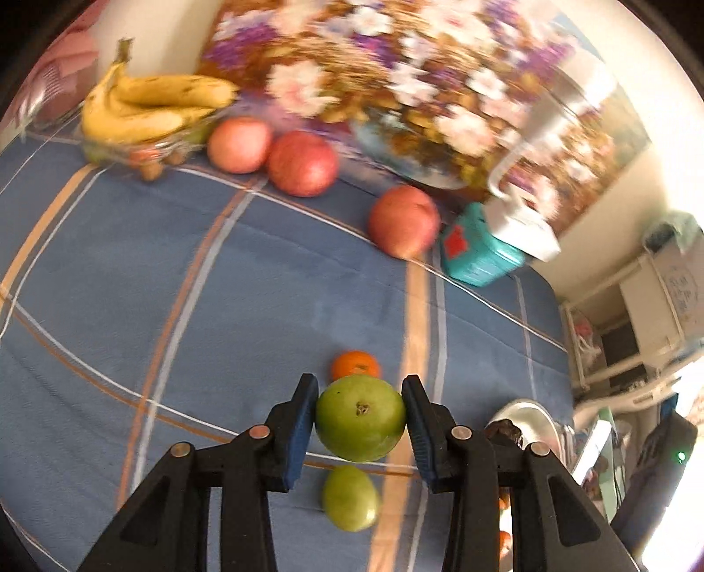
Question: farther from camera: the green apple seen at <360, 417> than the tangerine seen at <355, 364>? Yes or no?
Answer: no

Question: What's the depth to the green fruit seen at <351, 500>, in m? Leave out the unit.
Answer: 0.155

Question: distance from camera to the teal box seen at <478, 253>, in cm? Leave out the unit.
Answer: 29.9

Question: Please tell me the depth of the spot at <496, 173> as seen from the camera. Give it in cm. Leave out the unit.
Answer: 21.3

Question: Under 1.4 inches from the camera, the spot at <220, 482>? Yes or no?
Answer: no

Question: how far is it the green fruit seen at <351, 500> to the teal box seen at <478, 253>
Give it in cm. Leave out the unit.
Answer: 28.9

